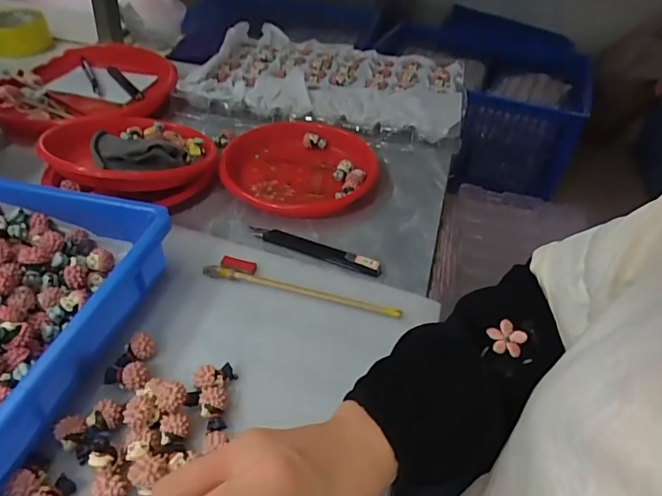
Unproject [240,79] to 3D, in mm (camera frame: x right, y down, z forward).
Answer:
(-136, -253, 720)

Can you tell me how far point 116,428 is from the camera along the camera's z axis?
1.064 feet

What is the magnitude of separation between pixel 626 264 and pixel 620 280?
0.41 inches

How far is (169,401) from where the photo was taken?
32.2 cm

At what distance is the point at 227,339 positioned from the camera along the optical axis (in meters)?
0.39

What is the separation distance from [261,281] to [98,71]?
1.708ft

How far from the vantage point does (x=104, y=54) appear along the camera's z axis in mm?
759

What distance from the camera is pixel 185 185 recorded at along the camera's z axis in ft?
1.66

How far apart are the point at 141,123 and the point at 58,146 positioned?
97 millimetres

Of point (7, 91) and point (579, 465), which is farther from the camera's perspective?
point (7, 91)

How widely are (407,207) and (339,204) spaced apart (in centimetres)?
9.1

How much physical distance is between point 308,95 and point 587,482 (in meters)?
0.57

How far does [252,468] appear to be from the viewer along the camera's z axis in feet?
0.70

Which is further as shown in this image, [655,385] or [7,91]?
[7,91]

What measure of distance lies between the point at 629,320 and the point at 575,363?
1.36 inches

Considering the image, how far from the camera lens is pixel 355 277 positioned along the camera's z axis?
1.485 feet

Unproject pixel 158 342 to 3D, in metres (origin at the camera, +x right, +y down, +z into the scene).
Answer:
(-0.138, 0.075, 0.383)

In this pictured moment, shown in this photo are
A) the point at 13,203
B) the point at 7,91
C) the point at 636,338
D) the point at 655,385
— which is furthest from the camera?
the point at 7,91

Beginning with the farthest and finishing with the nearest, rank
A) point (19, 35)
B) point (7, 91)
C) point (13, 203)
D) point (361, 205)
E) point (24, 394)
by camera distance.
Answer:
1. point (19, 35)
2. point (7, 91)
3. point (361, 205)
4. point (13, 203)
5. point (24, 394)

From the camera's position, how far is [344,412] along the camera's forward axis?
10.99 inches

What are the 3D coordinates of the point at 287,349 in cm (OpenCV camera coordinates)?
(-3.6, 8.3, 39.0)

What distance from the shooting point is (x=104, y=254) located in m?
0.42

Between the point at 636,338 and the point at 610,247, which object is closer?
the point at 636,338
